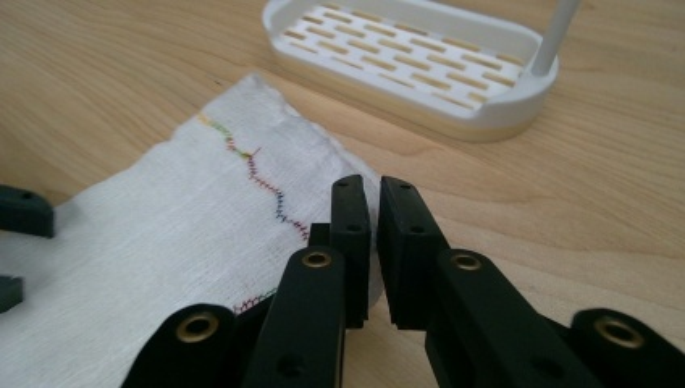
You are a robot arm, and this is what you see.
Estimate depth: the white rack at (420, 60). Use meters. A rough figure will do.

~0.19 m

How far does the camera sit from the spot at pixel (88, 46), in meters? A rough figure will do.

~0.26 m

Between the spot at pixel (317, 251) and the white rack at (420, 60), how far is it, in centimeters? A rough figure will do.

~15 cm

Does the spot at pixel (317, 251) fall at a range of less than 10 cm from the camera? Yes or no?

Yes

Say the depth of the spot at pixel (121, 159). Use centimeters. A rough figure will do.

~19 cm

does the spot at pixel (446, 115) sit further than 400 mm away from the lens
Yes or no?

No

